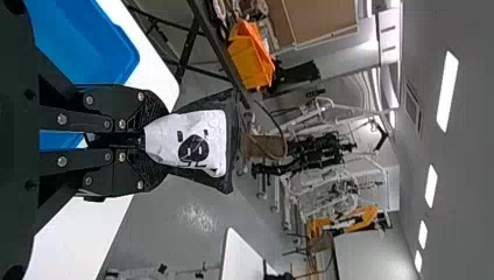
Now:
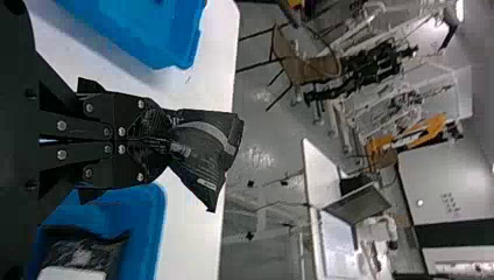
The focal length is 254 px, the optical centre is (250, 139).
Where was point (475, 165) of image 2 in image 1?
[401, 258]
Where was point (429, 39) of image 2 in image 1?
[366, 139]
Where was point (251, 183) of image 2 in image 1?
[163, 268]
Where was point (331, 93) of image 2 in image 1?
[277, 170]
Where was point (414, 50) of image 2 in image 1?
[353, 146]
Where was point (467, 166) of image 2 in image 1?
[394, 258]
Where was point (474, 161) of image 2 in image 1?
[400, 253]
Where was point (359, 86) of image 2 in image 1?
[304, 168]
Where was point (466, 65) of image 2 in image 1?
[396, 165]
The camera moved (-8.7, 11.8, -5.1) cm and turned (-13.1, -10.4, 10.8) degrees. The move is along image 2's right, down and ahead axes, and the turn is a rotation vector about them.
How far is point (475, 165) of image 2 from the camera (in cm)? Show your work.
In image 1: (401, 258)
Lens distortion: small
With the camera's turn undone = (401, 258) rotated by (13.1, 10.4, -10.8) degrees = (474, 169)
Disparity in y = 169 - 165 = 4 px, too small to triangulate
Depth ≈ 604.3 cm
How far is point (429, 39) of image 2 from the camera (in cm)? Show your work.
In image 1: (366, 139)
Lens distortion: small
With the camera's turn undone = (366, 139) rotated by (13.1, 10.4, -10.8) degrees = (425, 46)
Disparity in y = 46 - 39 = 7 px, too small to triangulate
Depth ≈ 408.5 cm
